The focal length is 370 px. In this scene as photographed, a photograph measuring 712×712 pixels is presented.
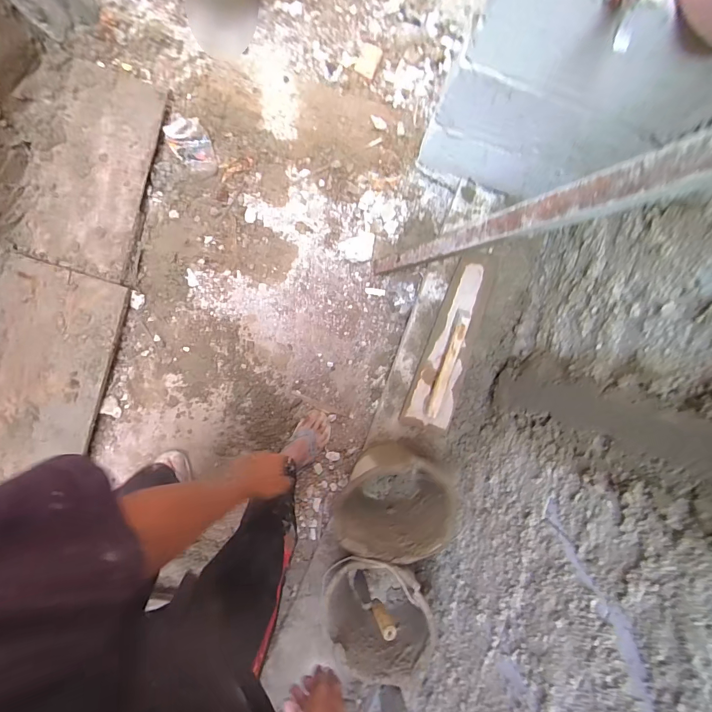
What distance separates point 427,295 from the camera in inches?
41.04

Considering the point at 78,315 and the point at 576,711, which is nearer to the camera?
the point at 576,711

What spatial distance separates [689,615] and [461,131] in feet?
2.986

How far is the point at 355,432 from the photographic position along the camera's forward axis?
44.12 inches

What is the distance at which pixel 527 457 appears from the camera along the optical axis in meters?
0.796

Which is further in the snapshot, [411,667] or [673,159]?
[411,667]

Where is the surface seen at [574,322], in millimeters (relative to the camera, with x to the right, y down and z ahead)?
(471, -73, 784)

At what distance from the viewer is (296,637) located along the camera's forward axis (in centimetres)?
109.3

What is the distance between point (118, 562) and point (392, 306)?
934 mm

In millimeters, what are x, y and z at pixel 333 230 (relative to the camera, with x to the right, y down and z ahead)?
(-63, -362, 1070)

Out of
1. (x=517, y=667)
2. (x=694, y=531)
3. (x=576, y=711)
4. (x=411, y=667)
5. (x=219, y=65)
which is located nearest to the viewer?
(x=694, y=531)

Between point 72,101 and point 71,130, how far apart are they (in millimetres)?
69

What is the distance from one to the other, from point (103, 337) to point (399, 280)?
2.653 feet

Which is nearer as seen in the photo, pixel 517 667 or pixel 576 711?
pixel 576 711

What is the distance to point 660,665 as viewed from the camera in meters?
0.429

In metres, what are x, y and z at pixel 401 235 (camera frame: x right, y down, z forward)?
(0.133, -0.348, 1.066)

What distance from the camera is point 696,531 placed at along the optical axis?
1.398 feet

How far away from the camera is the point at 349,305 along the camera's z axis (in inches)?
42.93

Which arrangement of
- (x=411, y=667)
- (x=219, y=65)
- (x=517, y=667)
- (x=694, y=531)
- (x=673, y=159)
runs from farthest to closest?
(x=219, y=65) → (x=411, y=667) → (x=517, y=667) → (x=694, y=531) → (x=673, y=159)

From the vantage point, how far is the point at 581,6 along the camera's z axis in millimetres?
498

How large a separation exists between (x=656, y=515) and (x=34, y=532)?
65.3cm

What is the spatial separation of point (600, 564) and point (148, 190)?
128.5 cm

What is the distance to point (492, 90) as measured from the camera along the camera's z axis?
2.287ft
